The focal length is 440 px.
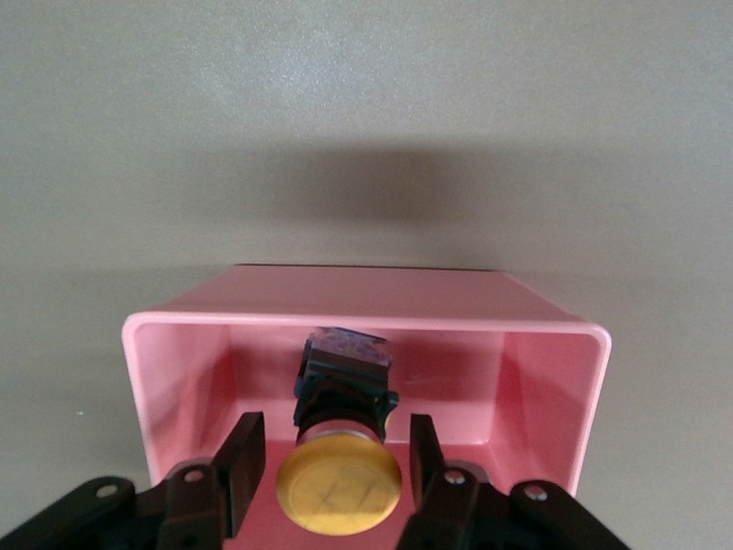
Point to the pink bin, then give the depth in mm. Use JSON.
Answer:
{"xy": [183, 343], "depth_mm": 158}

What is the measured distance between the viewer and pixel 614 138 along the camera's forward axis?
17.9 centimetres

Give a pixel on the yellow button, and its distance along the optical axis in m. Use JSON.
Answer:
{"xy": [339, 489], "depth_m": 0.132}

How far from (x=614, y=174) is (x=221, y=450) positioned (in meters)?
0.182

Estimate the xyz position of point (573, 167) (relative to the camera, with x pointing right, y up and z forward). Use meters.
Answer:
(0.084, 0.045, 0.183)

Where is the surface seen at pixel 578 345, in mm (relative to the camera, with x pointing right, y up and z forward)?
(67, -22, 141)

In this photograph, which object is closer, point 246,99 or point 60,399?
point 246,99

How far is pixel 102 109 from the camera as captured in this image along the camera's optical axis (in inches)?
6.91

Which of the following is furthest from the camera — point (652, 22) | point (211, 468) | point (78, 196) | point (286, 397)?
point (286, 397)

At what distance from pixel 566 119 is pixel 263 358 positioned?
0.167m

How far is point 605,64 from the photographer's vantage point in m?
0.170

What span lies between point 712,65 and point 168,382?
23.3cm

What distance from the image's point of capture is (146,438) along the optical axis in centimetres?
14.0

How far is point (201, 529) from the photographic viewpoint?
0.293 ft

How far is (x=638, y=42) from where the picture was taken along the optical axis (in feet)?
0.550

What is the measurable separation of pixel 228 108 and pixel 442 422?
0.174m

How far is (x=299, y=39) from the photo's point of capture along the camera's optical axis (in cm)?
16.7

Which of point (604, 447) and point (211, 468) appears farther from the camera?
point (604, 447)

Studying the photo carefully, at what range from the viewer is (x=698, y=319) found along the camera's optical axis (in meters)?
0.205
